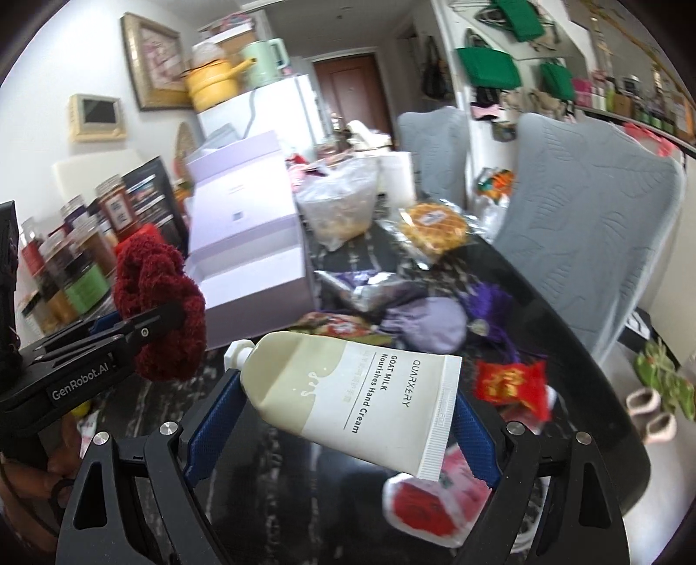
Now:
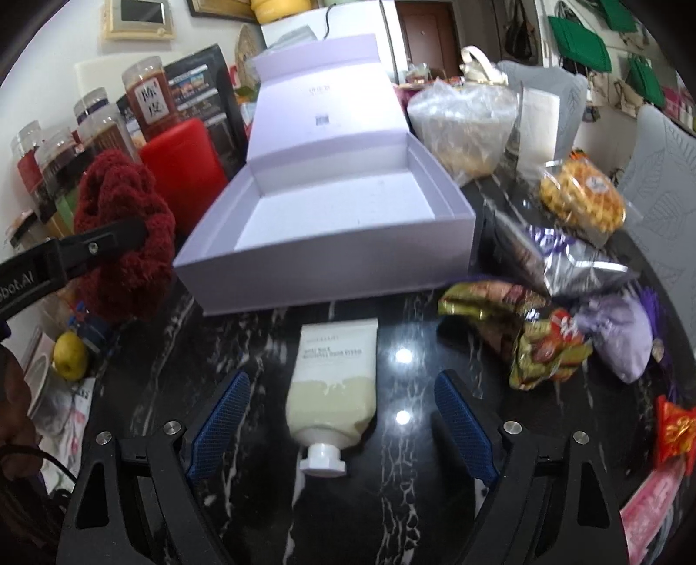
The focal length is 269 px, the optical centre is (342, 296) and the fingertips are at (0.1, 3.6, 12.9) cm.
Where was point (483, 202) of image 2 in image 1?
[347, 258]
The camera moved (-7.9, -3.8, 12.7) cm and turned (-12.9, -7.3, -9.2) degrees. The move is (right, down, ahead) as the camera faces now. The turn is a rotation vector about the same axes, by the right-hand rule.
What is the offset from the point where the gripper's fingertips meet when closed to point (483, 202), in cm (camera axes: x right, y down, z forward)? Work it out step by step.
In image 1: (347, 258)
Lens distortion: too large to triangulate
Estimated depth ≈ 25.6 cm
Right of the camera ≈ 15.7 cm
Down from the camera ≈ -10.5 cm
From the fingertips = (right, down, depth) − fingertips = (15.7, -10.5, 25.6) − (0.1, 3.6, 12.9) = (15.6, -14.1, 12.7) cm
Between the fingers? no
